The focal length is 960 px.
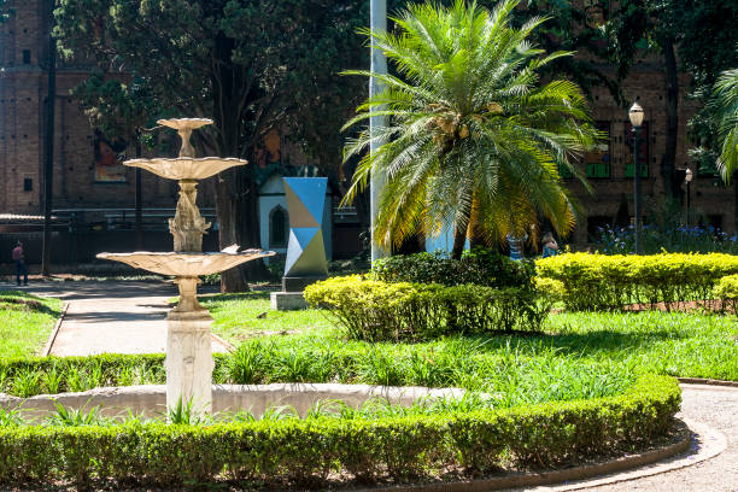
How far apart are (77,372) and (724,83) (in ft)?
54.7

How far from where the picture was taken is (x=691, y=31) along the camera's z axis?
30.8 metres

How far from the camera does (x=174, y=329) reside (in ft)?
26.0

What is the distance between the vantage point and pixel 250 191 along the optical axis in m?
37.1

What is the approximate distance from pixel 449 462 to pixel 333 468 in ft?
3.16

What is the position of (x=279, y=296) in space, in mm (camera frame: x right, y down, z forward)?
(-2033, 1132, 21641)

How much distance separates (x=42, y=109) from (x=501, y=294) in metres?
39.6

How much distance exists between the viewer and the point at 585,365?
9.34 meters

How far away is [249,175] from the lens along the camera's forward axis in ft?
123

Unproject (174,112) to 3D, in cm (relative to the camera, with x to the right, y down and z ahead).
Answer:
(-655, -448, 3216)

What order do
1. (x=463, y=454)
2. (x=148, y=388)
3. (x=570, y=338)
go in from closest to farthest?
(x=463, y=454) < (x=148, y=388) < (x=570, y=338)

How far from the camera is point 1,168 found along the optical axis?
4778cm

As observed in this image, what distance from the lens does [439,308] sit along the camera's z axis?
561 inches

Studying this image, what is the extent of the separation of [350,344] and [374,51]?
561cm

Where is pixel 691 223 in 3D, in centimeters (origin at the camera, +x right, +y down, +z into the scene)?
(1077, -74, 3192)

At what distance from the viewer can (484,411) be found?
719cm

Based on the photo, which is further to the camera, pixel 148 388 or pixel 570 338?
pixel 570 338

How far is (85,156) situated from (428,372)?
42170 millimetres

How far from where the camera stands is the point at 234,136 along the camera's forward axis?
103 ft

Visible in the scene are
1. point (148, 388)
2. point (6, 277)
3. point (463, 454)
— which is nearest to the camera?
point (463, 454)

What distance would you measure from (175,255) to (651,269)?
37.7ft

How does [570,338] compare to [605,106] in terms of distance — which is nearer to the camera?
[570,338]

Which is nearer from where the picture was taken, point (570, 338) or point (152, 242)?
point (570, 338)
